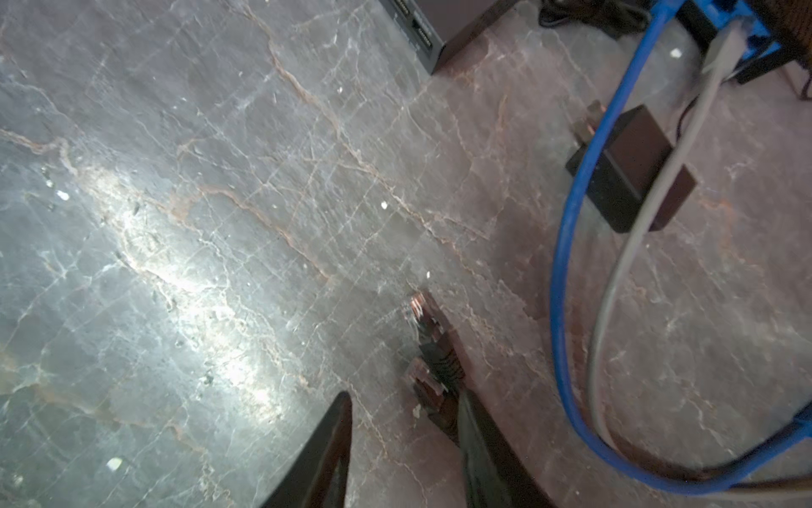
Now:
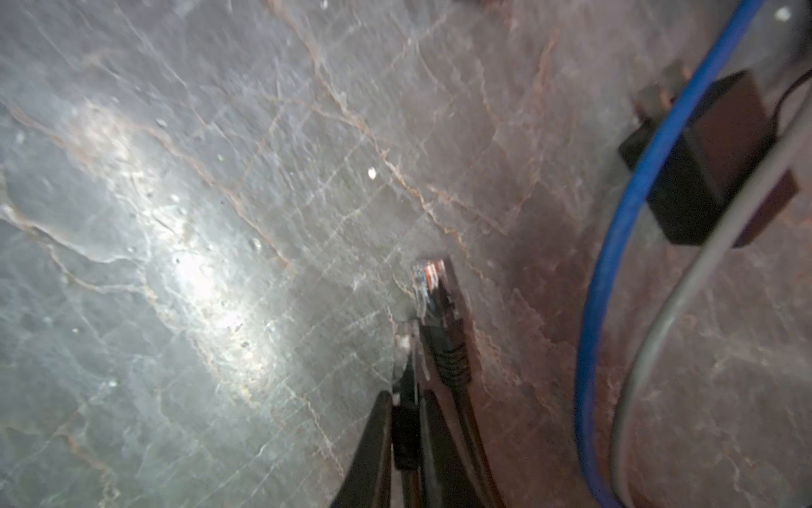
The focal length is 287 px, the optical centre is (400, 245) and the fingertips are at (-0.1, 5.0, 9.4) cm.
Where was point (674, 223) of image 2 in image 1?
[614, 216]
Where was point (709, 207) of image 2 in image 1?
[632, 202]
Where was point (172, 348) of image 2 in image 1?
[248, 351]
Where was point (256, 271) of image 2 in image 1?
[305, 286]
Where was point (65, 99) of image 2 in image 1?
[166, 177]
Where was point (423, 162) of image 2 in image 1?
[420, 193]
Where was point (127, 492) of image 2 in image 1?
[220, 468]
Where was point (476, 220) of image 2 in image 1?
[464, 231]
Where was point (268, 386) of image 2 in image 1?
[320, 374]
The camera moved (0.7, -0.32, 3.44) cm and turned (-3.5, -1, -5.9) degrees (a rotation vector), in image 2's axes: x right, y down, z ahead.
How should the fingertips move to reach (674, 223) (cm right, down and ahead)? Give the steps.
In image 1: (614, 216)
Lens distortion: small
With the camera's turn undone = (614, 216) rotated by (3.5, 1, 5.9) degrees = (626, 221)
Disparity in x = 626 − 674 = -48 px
Pixels from centre = 626 − 400 = 226 px
Depth = (focal length × move right − pixels from centre × move ahead) / disparity = (287 × 0.7 − 226 × 3.44) / (-48) = (200.9 − 777.44) / (-48) = -576.54 / (-48) = 12.0 cm
Right of the camera = (x − centre x) × depth / focal length = (674 − 400) × 12.0 / 287 = 11.5 cm
Down from the camera = (y − centre y) × depth / focal length = (223 − 245) × 12.0 / 287 = -0.9 cm
Offset = (right, down, depth) − fingertips = (11.5, -0.9, 12.0) − (-0.1, 5.0, 9.4) = (11.6, -5.9, 2.6) cm
If I closed now, would that point be between the fingertips? no
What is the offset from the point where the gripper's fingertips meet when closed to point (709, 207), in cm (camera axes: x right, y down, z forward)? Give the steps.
In image 1: (632, 202)
Lens distortion: small
With the camera's turn undone = (632, 202) rotated by (3.5, 1, 5.9) degrees = (647, 208)
Disparity in x = 647 − 709 = -62 px
Pixels from centre = 647 − 400 = 247 px
Depth = (focal length × move right − pixels from centre × move ahead) / disparity = (287 × 0.7 − 247 × 3.44) / (-62) = (200.9 − 849.68) / (-62) = -648.78 / (-62) = 10.5 cm
Right of the camera = (x − centre x) × depth / focal length = (709 − 400) × 10.5 / 287 = 11.3 cm
Down from the camera = (y − centre y) × depth / focal length = (207 − 245) × 10.5 / 287 = -1.4 cm
Offset = (right, down, depth) − fingertips = (11.3, -1.4, 10.5) − (-0.1, 5.0, 9.4) = (11.4, -6.4, 1.1) cm
If I closed now, would that point be between the fingertips? no
